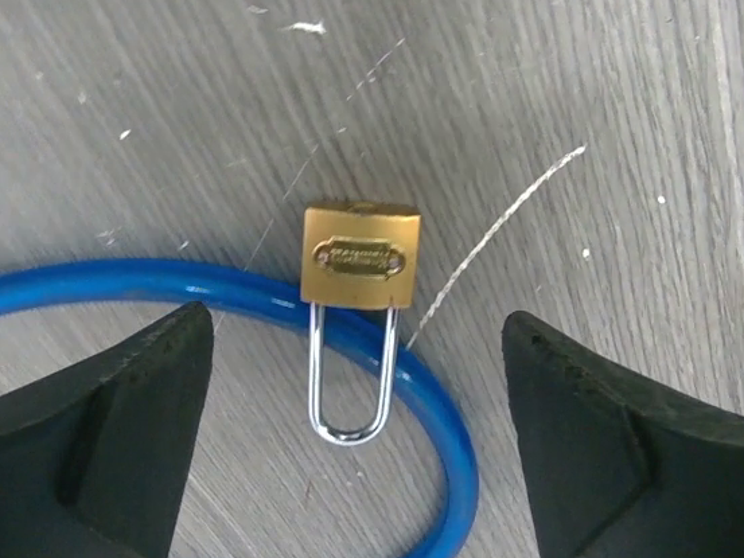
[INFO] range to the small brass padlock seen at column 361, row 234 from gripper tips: 2 cm
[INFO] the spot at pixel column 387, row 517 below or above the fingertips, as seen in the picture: below
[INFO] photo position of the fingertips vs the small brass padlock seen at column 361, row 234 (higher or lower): lower
